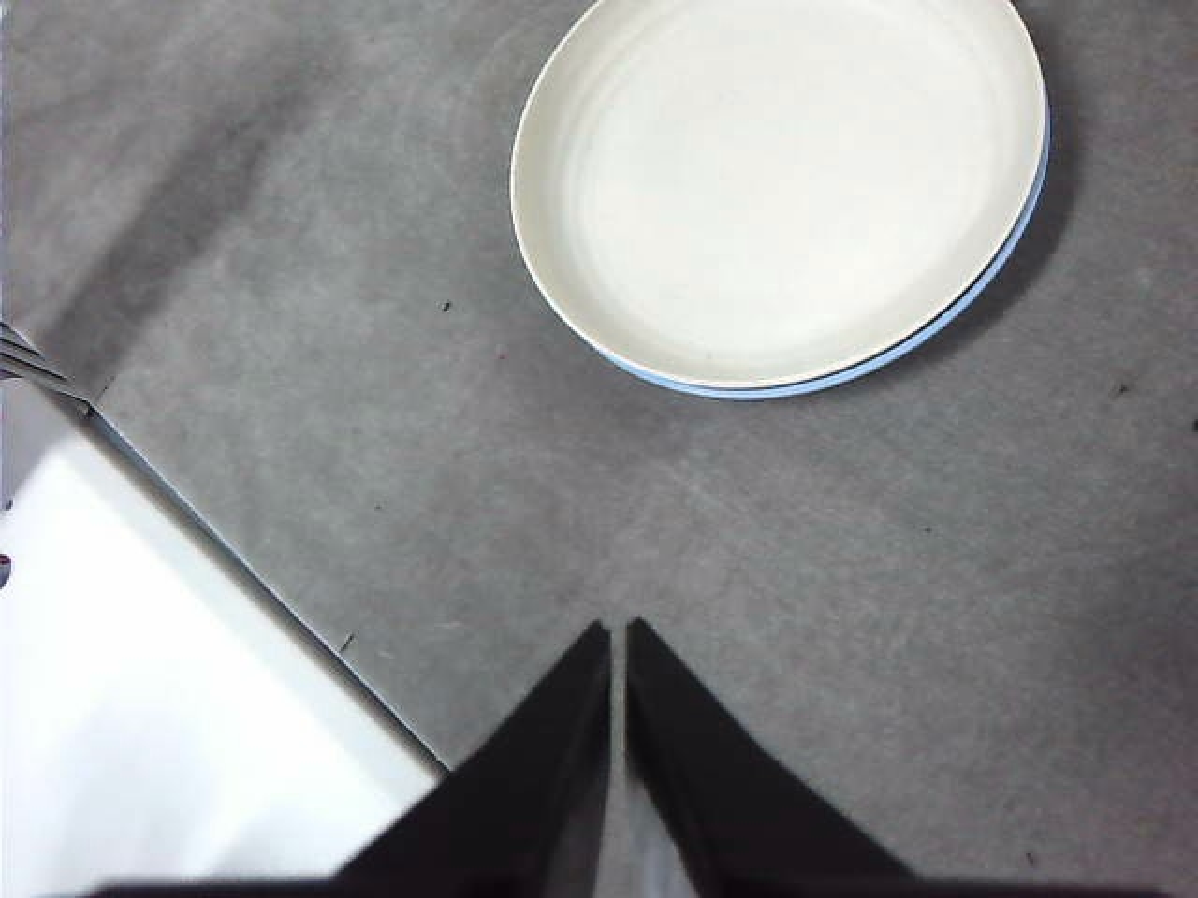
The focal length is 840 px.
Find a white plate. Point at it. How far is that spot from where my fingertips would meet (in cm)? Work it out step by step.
Where the fingertips would meet: pixel (620, 649), depth: about 12.3 cm
White plate: pixel (779, 186), depth: about 34.6 cm
Ahead = object depth - fingertip depth = 34.6 - 12.3 = 22.3 cm
Right of the fingertips: about 6.7 cm
Down from the fingertips: about -13.6 cm
Total distance = sqrt(ahead^2 + right^2 + down^2) = sqrt(22.3^2 + 6.7^2 + (-13.6)^2) = 27.0 cm
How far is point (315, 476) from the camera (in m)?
0.396
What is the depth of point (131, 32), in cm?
54.6
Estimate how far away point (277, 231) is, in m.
0.449
